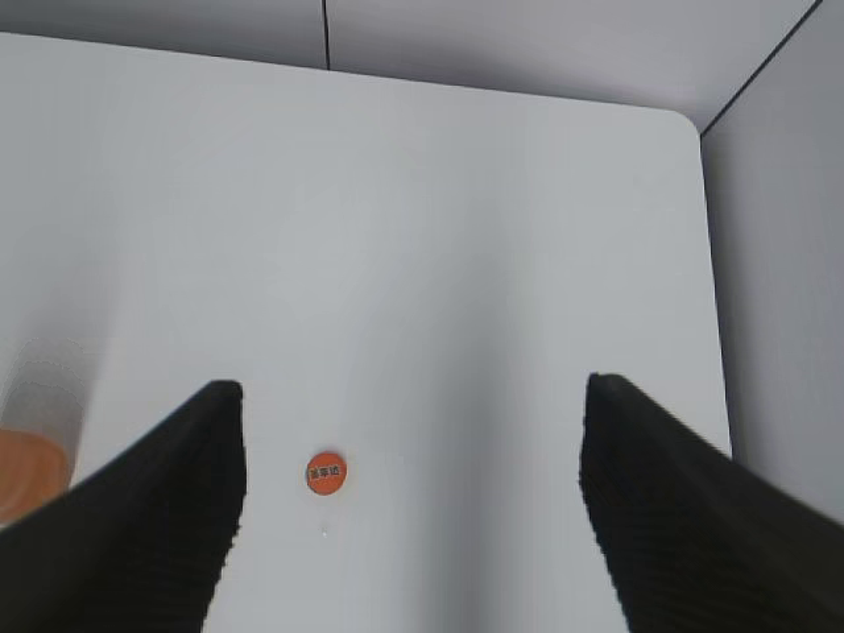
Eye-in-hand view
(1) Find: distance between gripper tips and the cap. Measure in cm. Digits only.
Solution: 38.8
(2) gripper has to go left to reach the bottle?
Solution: Yes
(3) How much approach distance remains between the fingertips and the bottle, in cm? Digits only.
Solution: 24.8
